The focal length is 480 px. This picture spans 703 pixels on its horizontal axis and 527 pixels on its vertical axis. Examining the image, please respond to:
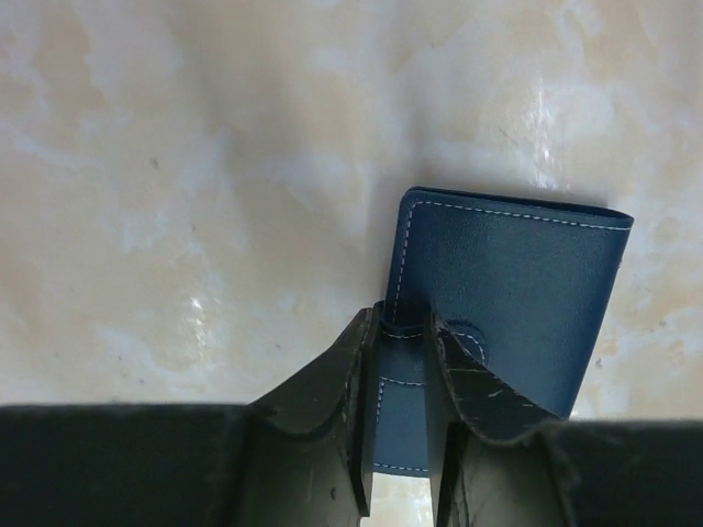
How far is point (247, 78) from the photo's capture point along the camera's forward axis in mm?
140

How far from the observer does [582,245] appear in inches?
5.60

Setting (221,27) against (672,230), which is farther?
(672,230)

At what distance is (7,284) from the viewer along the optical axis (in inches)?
6.49

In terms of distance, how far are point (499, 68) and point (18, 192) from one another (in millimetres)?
150

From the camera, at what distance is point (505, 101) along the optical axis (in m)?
0.14

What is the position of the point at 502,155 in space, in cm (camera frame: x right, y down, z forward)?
(4.8, -3.4, 14.7)

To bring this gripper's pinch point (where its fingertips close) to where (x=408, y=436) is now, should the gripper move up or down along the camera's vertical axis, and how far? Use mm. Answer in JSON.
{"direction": "down", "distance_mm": 42}

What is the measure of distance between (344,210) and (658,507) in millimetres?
133

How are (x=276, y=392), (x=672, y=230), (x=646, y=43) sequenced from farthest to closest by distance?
(x=672, y=230)
(x=646, y=43)
(x=276, y=392)

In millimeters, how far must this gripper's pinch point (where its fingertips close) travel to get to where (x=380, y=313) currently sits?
12

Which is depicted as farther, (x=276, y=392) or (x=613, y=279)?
(x=613, y=279)

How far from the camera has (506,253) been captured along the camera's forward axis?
144 millimetres

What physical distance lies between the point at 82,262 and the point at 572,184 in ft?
0.53

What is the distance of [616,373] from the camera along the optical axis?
0.583 ft

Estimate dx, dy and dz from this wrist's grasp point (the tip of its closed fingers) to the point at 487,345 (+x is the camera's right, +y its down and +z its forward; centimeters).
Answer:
(3.0, 0.8, 0.7)

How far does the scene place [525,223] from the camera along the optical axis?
0.460 ft

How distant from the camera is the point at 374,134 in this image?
14.5cm

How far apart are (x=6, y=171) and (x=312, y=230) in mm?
92

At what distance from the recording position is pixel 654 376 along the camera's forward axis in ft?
0.58

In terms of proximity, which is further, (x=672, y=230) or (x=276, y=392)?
(x=672, y=230)

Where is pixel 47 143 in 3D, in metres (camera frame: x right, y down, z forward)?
(-0.089, -0.035, 0.148)

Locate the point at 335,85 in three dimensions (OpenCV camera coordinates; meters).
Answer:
(-0.004, -0.052, 0.140)

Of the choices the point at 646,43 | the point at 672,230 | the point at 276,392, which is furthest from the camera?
the point at 672,230

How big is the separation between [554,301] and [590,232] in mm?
25

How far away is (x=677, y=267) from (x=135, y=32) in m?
0.19

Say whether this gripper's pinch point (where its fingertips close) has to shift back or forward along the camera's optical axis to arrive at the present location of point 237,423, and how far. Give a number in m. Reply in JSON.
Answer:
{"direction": "back", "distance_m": 0.115}
